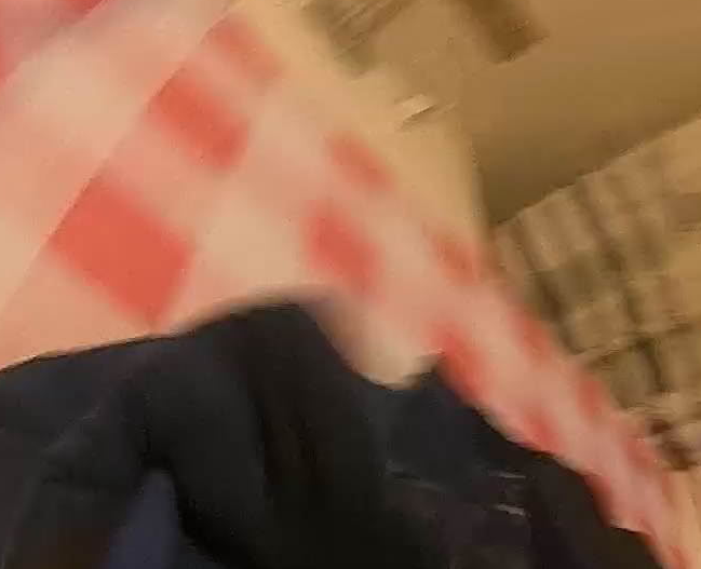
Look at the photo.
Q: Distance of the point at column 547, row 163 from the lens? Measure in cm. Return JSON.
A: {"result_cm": 127.2}
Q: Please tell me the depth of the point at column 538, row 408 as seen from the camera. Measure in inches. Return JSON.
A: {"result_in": 19.9}
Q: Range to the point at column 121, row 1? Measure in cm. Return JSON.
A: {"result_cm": 31.7}
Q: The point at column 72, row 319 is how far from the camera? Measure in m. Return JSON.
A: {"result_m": 0.219}
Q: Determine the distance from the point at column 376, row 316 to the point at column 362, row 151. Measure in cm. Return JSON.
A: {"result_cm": 14.6}
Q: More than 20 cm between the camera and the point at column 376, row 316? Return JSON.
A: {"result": true}
